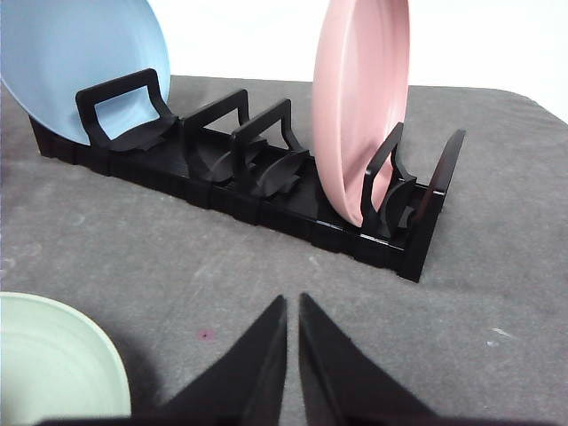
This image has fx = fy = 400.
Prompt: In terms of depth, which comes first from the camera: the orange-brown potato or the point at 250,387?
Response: I can't spot any orange-brown potato.

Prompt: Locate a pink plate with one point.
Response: 359,106

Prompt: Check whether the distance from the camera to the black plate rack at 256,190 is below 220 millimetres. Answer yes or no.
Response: No.

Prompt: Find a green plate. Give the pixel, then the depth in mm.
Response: 52,364, 218 millimetres

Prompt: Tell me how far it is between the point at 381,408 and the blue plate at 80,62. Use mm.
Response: 463 millimetres.

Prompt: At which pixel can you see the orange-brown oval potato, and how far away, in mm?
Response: I can't spot any orange-brown oval potato.

